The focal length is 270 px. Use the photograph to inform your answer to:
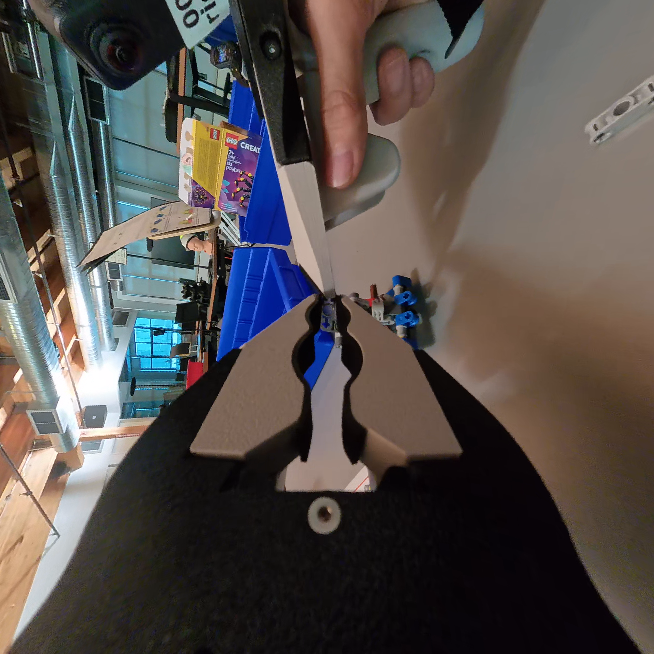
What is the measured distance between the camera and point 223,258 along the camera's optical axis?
135.65 inches

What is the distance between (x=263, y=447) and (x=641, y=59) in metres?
0.199

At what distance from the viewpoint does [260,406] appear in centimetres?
7.5

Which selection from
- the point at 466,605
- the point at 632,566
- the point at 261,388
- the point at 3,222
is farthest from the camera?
the point at 3,222

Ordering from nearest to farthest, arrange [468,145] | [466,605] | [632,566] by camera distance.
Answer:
[466,605] < [632,566] < [468,145]

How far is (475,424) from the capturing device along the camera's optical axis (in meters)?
0.071

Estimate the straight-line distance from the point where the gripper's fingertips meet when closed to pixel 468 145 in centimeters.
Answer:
14.0

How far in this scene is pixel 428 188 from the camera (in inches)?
8.12

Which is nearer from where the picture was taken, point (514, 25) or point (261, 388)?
point (261, 388)

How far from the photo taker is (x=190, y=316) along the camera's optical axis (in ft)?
11.971

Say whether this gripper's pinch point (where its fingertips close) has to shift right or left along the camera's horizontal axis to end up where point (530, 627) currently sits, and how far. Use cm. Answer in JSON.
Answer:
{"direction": "right", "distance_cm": 2.9}

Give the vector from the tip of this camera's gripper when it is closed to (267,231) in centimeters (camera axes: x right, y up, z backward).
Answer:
(-12.1, 18.1, -41.0)

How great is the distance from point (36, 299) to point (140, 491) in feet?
16.089

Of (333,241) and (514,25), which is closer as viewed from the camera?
(514,25)

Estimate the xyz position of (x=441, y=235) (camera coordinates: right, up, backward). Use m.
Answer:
(0.080, 0.064, -0.192)

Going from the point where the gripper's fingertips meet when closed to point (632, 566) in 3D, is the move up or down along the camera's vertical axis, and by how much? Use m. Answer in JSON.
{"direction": "down", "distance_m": 0.103}

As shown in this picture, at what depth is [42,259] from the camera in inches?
172.31

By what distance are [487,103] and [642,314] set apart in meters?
0.148

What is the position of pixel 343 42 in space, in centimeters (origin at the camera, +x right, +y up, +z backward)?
(0.6, 11.2, -10.8)

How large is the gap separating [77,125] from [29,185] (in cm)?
122.1

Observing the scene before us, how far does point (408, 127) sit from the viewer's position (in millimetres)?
233

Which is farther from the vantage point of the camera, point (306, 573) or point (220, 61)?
point (220, 61)

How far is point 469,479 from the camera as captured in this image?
6.0cm

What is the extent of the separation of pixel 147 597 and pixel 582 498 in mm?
157

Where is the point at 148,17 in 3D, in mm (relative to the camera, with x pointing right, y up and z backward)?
(-85, 147, -130)

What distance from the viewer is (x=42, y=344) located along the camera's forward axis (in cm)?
365.1

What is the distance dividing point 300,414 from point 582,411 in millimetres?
125
